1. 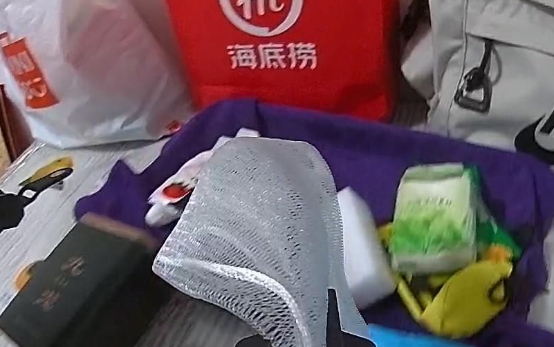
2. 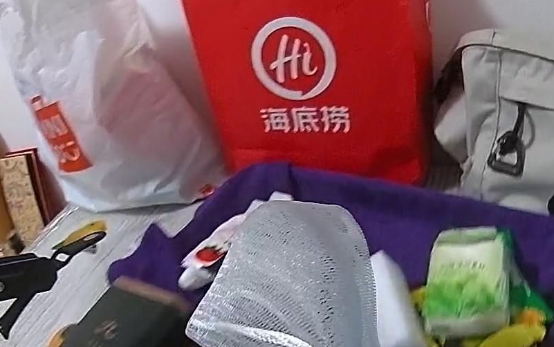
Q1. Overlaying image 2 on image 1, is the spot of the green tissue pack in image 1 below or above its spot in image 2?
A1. above

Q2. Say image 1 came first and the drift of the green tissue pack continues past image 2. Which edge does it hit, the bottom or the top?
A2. the bottom

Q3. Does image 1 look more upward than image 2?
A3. no

